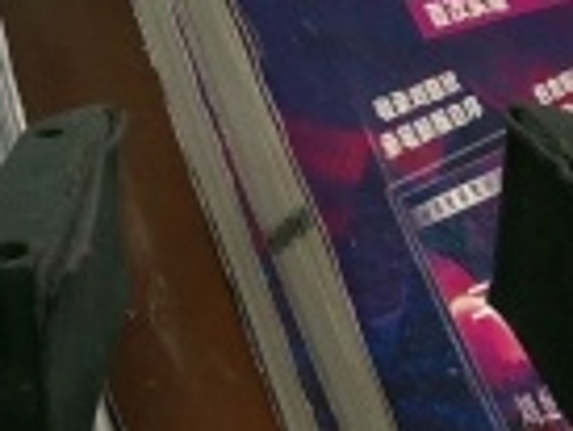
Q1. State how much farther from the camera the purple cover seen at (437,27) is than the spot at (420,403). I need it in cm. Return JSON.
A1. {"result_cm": 4.7}

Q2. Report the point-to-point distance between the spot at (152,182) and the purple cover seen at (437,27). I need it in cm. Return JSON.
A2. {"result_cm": 7.3}

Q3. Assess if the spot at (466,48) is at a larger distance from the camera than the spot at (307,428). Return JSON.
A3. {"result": true}

